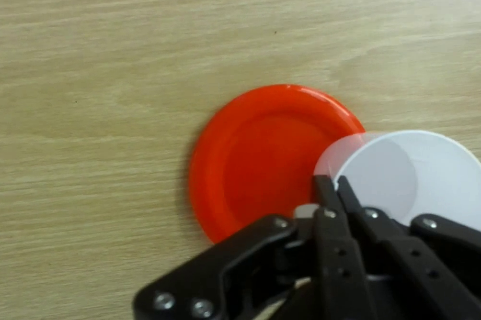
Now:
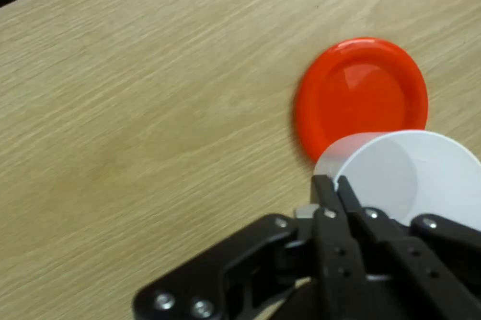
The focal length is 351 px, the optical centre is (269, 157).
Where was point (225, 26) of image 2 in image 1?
[149, 7]
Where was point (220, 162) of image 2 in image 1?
[77, 165]
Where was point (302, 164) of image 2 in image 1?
[185, 212]
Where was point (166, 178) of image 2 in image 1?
out of view
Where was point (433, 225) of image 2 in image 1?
on the gripper
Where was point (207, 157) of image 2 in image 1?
[63, 152]
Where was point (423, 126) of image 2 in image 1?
hidden
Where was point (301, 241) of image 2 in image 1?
on the gripper
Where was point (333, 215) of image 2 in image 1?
on the gripper
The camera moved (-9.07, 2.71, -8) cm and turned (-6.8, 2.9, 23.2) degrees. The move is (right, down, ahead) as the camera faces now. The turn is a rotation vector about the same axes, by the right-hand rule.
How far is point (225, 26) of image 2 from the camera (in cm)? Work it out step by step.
Match in image 1: (149, 7)
Lens distortion: small
Without the rotation = (149, 7) rotated by (6.8, -2.9, -23.2) degrees = (60, 21)
Disparity in x = 60 - 225 = -165 px
Pixels from centre = 60 - 269 = -209 px
Depth = (focal length * move right - pixels from centre * move ahead) / disparity = (351 * (-9.07) - (-209) * (-8)) / (-165) = (-3183.57 - 1672) / (-165) = -4855.57 / (-165) = 29.4 cm
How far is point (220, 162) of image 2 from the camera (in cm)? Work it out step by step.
Match in image 1: (77, 165)
Lens distortion: small
Without the rotation = (77, 165) rotated by (6.8, -2.9, -23.2) degrees = (66, 204)
Disparity in x = 66 - 220 = -154 px
Pixels from centre = 66 - 269 = -203 px
Depth = (focal length * move right - pixels from centre * move ahead) / disparity = (351 * (-9.07) - (-203) * (-8)) / (-154) = (-3183.57 - 1624) / (-154) = -4807.57 / (-154) = 31.2 cm
